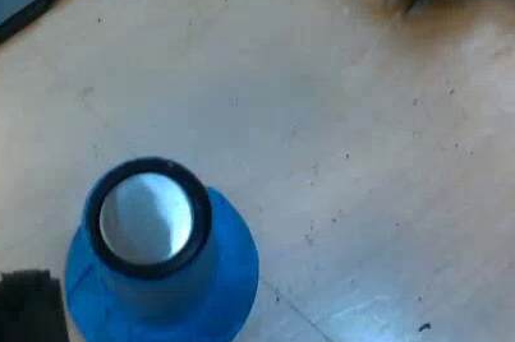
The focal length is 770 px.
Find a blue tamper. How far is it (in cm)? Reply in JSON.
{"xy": [162, 255], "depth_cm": 14.6}
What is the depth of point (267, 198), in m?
0.22
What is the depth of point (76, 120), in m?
0.23
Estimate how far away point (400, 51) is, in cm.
24.3
